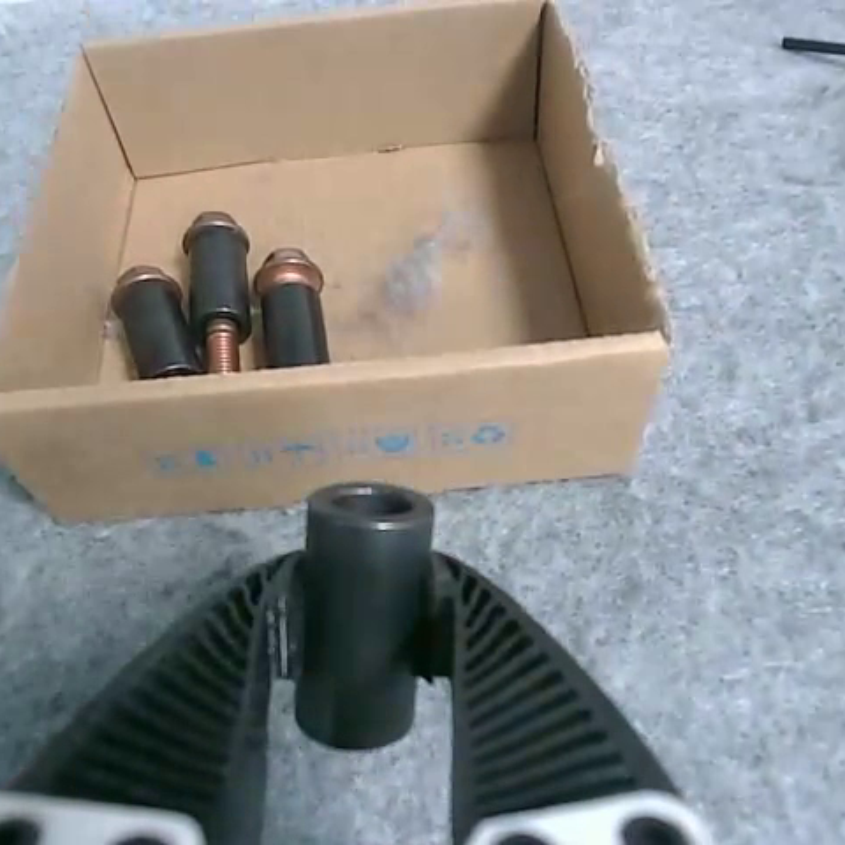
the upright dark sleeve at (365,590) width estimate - 2.0 cm
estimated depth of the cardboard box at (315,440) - 18.3 cm
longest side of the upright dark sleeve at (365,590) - 4.2 cm
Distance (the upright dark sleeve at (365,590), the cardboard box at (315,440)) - 7.0 cm
